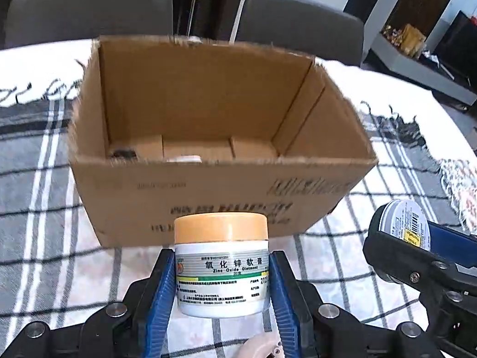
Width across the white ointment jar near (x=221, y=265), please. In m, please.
Roughly 0.038 metres.

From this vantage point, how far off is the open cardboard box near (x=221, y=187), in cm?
Somewhere near 19.6 centimetres.

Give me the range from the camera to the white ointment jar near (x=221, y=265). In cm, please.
I'd estimate 10.3 centimetres.

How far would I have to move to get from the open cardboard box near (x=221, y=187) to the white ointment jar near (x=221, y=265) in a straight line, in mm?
That's roughly 97 millimetres.

